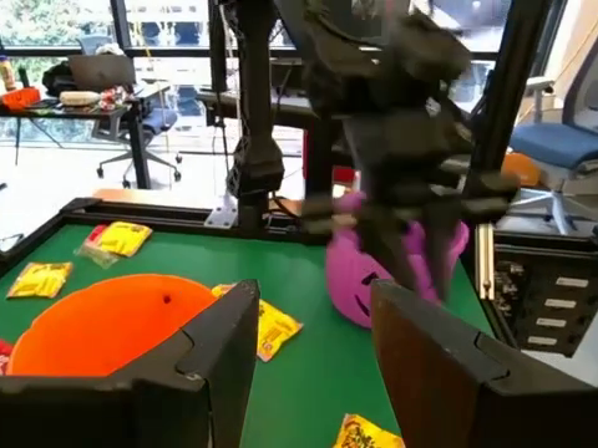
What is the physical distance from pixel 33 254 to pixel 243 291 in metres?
0.703

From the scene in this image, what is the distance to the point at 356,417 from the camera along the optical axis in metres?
0.410

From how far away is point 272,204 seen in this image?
74.6cm

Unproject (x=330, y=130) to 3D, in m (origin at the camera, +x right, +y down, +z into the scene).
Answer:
(0.076, -0.232, 1.007)

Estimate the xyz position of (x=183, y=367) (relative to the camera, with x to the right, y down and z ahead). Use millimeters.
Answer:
(-17, 22, 59)

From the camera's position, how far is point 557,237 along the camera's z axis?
73.0 centimetres

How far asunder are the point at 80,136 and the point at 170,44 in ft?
3.817

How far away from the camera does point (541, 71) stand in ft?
10.022

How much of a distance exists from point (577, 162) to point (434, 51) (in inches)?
92.36

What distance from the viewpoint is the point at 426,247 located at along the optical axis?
32.5 centimetres

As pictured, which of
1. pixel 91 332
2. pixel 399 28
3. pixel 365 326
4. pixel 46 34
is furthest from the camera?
pixel 46 34

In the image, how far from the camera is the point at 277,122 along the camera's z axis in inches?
40.80

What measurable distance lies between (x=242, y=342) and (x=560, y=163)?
266.3cm

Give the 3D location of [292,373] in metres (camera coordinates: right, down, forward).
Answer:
(-0.009, 0.172, 0.459)

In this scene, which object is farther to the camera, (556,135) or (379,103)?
(556,135)

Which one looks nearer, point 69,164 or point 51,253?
point 51,253

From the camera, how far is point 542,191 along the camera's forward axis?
275.6 cm

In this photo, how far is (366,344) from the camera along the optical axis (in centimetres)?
50.7

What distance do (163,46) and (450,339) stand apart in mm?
3552

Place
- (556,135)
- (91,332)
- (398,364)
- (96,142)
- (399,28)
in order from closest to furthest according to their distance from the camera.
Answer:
(398,364), (399,28), (91,332), (556,135), (96,142)

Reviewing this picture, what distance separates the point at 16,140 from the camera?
3.380 meters

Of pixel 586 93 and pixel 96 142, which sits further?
pixel 96 142

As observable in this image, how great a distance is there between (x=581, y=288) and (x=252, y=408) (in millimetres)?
583
